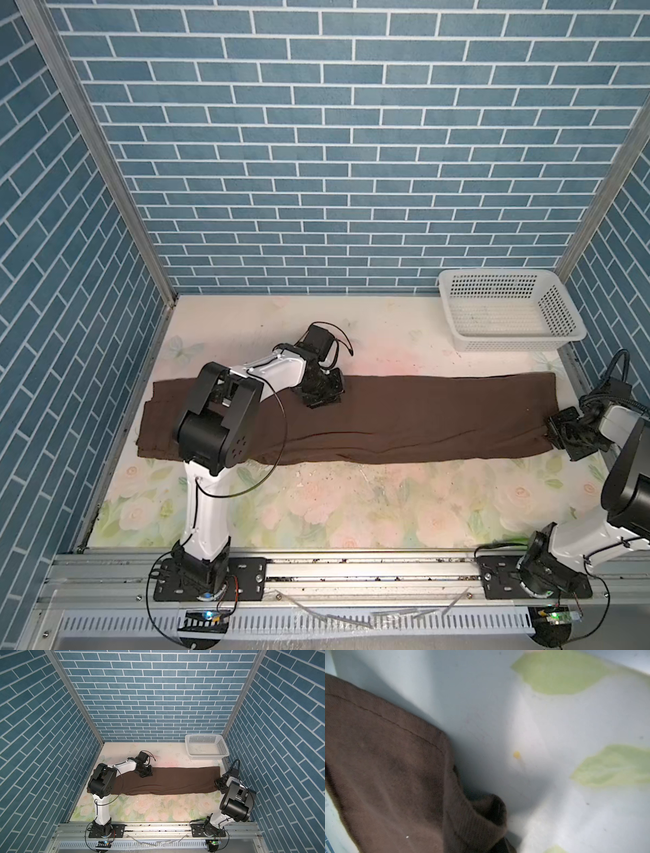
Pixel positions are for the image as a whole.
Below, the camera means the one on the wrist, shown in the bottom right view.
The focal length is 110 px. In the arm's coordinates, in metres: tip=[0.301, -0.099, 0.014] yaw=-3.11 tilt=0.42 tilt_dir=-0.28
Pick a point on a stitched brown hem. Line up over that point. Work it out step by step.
Stitched brown hem: pixel (401, 717)
Where the gripper would land: (489, 816)
Error right in the picture ≈ -0.070 m
Error up in the picture ≈ 0.075 m
Picture right, in the arm's axes = (cos(yaw), sin(yaw)) = (cos(-3.11), sin(-3.11)) = (-1.000, -0.032)
Picture up, in the arm's axes = (-sin(yaw), cos(yaw)) = (0.032, -1.000)
Move = error right × picture right + error up × picture up = -0.070 × (-1.000, -0.032) + 0.075 × (0.032, -1.000) = (0.072, -0.073) m
New position = tip + move = (0.301, -0.099) + (0.072, -0.073) = (0.373, -0.172) m
Distance to move = √(0.072² + (-0.073)²) = 0.103 m
Lined up to begin with (within 0.02 m)? 0.103 ≥ 0.02, so no
